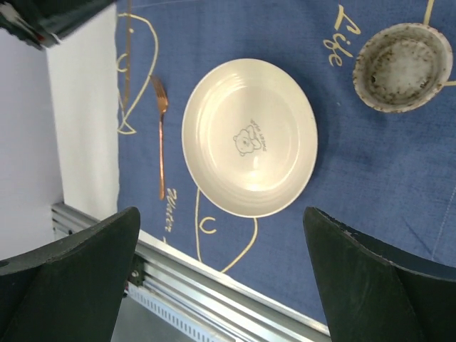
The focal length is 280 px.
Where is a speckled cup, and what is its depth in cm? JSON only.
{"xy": [404, 63], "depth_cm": 25.9}
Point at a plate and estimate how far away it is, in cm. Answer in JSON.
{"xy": [251, 142], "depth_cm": 37.1}
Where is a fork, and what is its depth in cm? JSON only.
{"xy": [162, 99], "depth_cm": 45.4}
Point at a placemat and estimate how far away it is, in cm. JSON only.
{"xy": [383, 178], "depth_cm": 28.6}
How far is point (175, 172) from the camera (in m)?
0.470
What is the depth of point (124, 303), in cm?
65.4
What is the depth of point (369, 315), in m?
0.083
